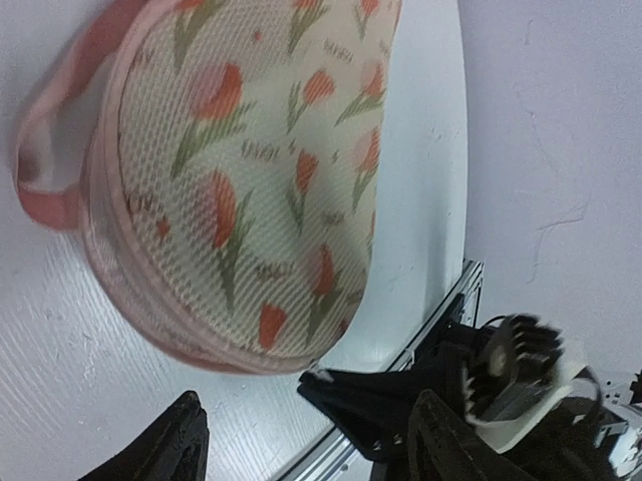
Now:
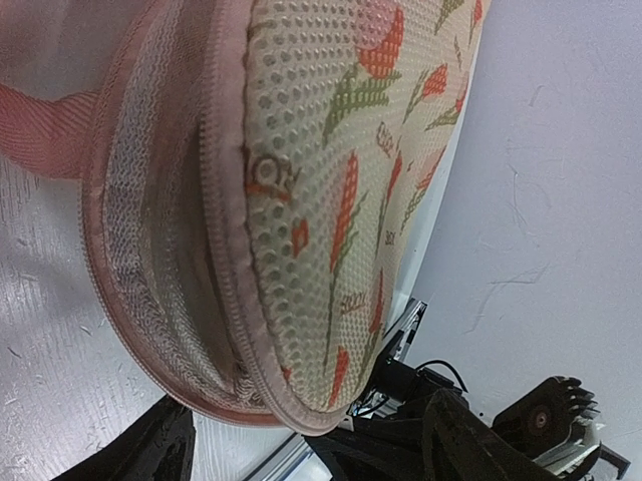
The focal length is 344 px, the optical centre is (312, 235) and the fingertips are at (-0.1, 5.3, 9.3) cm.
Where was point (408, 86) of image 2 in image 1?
[274, 104]
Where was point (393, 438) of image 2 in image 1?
[377, 388]
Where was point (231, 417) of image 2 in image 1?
[206, 366]
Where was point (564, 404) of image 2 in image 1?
[511, 343]
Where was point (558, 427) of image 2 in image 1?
[508, 367]
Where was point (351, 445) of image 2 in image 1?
[331, 394]
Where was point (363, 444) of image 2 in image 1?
[342, 393]
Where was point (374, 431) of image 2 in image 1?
[356, 382]
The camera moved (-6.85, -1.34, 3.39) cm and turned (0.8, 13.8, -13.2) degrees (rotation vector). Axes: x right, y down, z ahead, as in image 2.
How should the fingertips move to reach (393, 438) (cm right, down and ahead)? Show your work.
Match in image 1: (377, 388)
Lens distortion: too large to triangulate
Depth by eye ≈ 14.5 cm
Right of the camera ≈ 4.0 cm
Down from the camera ≈ 10.0 cm
From the fingertips = (right, down, depth) - fingertips = (4.0, 10.0, 14.5) - (-0.1, 5.3, 9.3) = (4.1, 4.7, 5.2) cm
Between the fingers? no
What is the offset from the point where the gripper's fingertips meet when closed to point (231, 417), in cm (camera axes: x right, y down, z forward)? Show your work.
Match in image 1: (206, 366)
Lens distortion: too large to triangulate
Depth by eye ≈ 8.2 cm
Right of the camera ≈ -2.2 cm
Down from the camera ≈ 4.9 cm
From the fingertips = (right, down, depth) - fingertips = (-2.2, 4.9, 8.2) - (-0.1, 5.3, 9.3) = (-2.1, -0.4, -1.1) cm
Between the fingers? maybe
